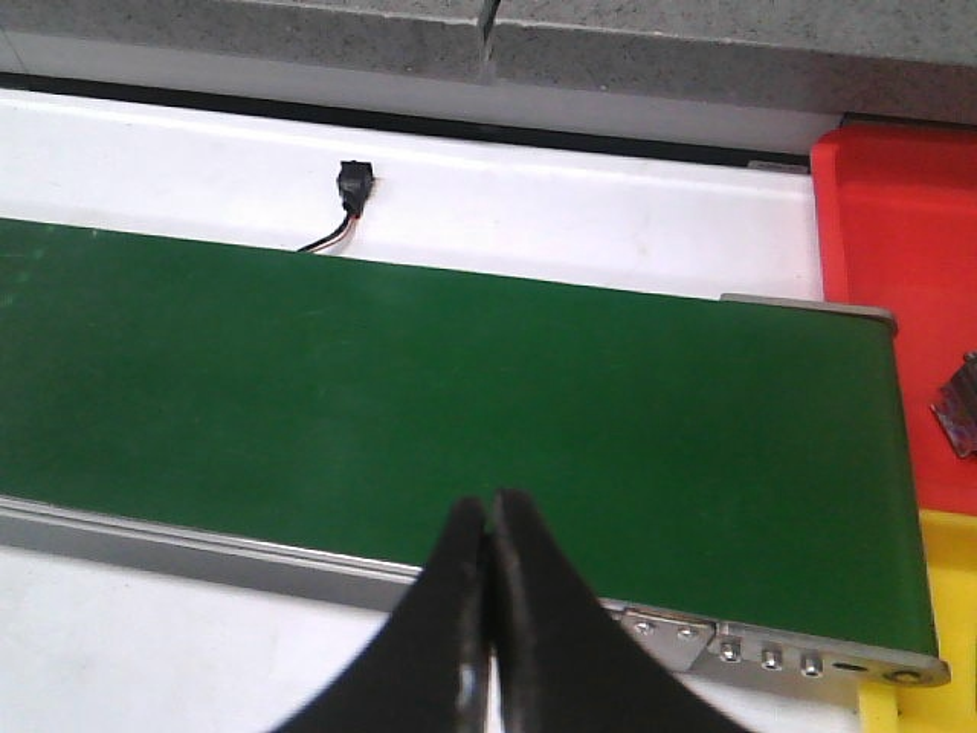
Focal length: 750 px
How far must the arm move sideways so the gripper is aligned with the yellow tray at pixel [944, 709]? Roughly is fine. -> Right: 19 centimetres
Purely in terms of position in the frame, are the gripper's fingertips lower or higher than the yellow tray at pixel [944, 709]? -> Higher
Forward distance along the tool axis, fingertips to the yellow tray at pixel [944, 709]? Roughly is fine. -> ~15 centimetres
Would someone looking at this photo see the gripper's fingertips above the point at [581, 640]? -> Yes
